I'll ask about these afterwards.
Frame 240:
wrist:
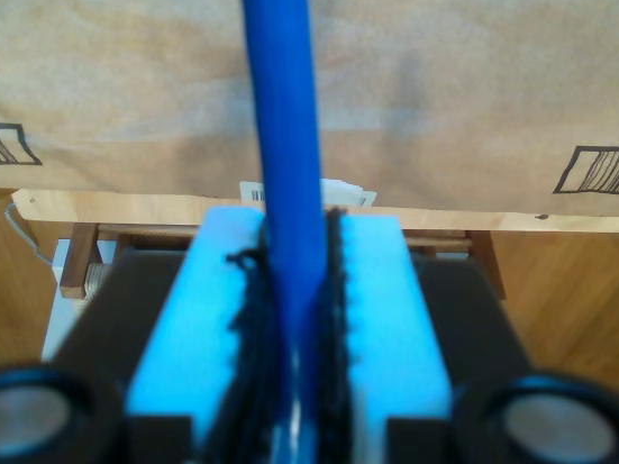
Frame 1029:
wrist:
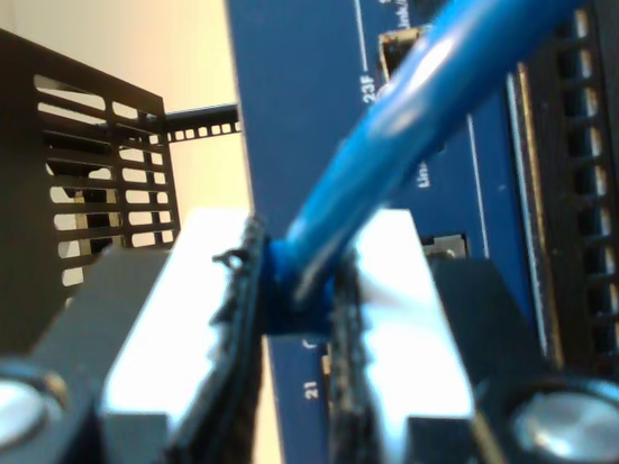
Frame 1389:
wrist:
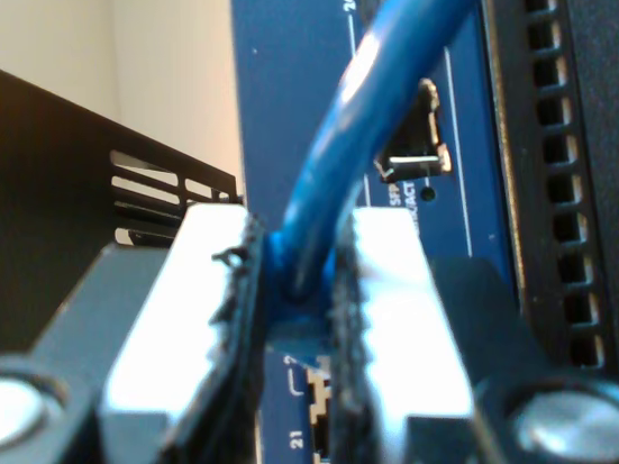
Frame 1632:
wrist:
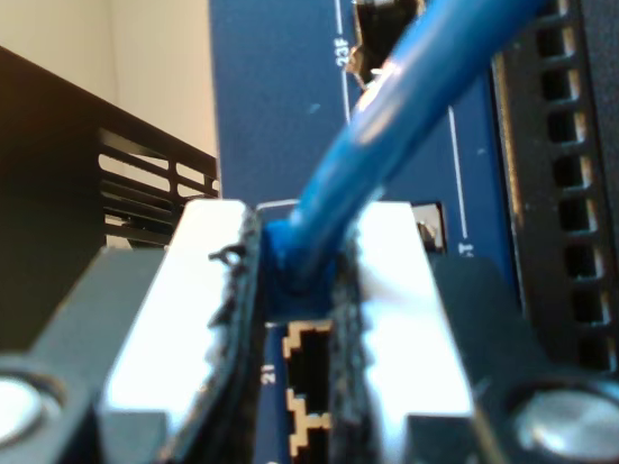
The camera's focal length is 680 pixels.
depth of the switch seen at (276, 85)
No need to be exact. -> It's about 112 mm away.
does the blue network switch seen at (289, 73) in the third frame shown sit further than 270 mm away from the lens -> nope
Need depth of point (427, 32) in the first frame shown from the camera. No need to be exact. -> Approximately 307 mm.
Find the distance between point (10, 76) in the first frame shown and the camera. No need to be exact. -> 317 mm from the camera.
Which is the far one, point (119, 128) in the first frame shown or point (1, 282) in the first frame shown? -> Probably point (1, 282) in the first frame shown.
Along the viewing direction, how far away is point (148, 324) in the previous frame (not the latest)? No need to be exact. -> Around 76 mm.
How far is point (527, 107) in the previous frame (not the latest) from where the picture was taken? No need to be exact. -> Approximately 102 mm.
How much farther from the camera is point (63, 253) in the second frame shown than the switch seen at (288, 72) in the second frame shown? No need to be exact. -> by 255 mm
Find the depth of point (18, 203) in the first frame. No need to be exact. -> Depth: 542 mm.
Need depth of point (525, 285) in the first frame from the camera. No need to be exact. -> 1880 mm, roughly.
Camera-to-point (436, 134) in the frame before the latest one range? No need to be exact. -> The depth is 116 mm.
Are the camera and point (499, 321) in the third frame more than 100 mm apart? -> nope
